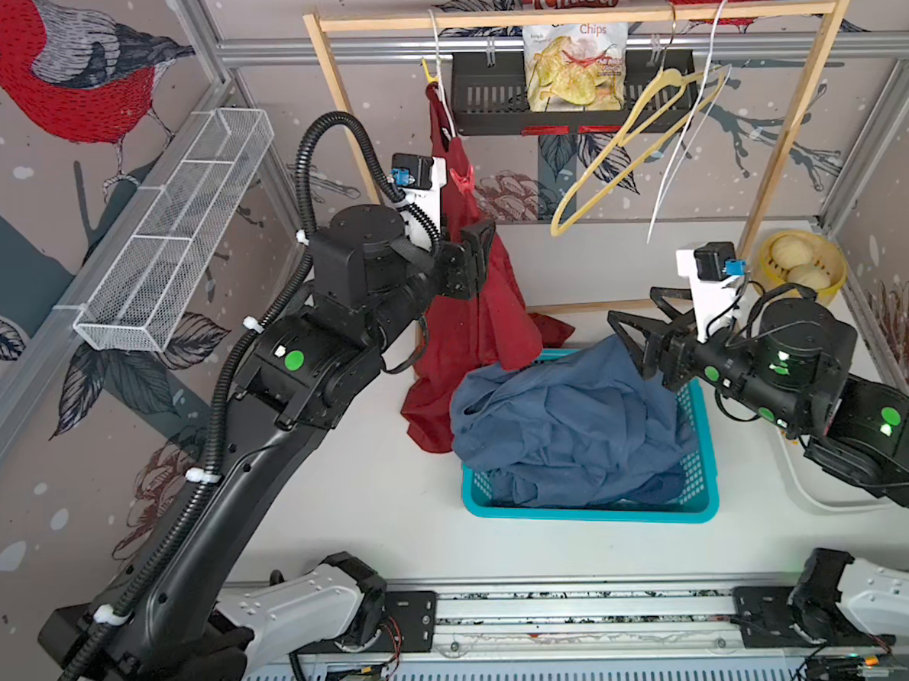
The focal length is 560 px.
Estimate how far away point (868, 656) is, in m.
0.717
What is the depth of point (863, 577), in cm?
63.0
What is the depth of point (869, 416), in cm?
45.7
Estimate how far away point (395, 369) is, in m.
0.533
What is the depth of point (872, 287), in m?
1.133
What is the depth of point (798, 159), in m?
1.188
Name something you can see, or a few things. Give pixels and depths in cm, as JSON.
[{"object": "white wire shelf basket", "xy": [136, 302], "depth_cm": 71.0}, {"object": "yellow chips bag", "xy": [567, 68], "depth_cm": 87.1}, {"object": "teal plastic basket", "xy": [698, 498], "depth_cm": 78.9}]
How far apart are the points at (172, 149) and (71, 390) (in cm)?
36.9
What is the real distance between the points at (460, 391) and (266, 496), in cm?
35.2
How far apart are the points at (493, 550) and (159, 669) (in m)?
0.519
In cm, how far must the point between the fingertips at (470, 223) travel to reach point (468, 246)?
10.3
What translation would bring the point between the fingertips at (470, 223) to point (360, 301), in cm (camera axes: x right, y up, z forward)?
-6.5, -7.8, -19.1
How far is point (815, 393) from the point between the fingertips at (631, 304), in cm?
21.7
